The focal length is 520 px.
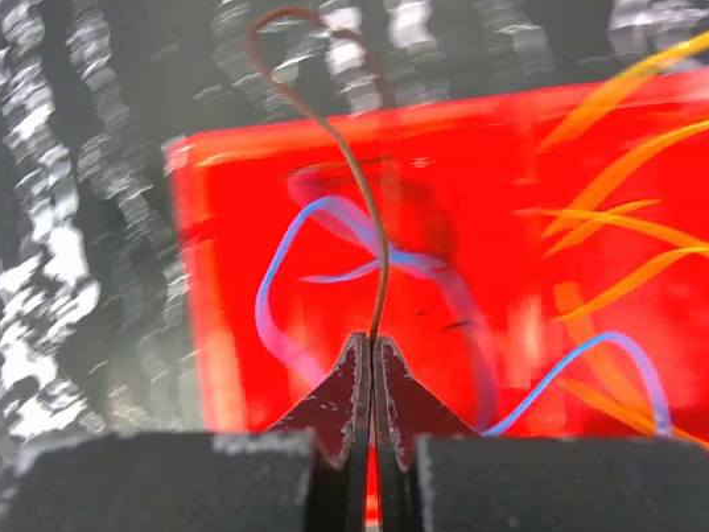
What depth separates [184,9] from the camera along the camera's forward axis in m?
0.267

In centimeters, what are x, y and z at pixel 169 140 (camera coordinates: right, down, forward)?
(-9.6, -6.5, 27.4)

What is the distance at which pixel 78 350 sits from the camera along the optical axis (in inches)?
11.42

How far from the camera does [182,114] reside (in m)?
0.272

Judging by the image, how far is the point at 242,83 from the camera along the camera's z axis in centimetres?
26.6

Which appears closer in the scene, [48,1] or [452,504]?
[452,504]

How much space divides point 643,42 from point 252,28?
0.619 feet

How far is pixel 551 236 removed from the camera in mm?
245

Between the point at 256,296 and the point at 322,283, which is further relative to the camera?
the point at 322,283

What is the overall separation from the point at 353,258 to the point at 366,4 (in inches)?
4.88

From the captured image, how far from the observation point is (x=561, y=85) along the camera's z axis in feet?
0.799

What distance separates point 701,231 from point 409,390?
207 mm

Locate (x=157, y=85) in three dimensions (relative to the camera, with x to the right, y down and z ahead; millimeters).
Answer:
(-101, -93, 272)

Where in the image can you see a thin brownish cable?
(362, 181)

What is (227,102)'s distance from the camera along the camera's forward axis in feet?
0.878

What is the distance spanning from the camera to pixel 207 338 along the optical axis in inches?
7.68

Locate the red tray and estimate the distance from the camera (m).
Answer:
(477,168), 0.247 m

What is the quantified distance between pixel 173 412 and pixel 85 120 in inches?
6.41

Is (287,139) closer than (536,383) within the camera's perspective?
Yes
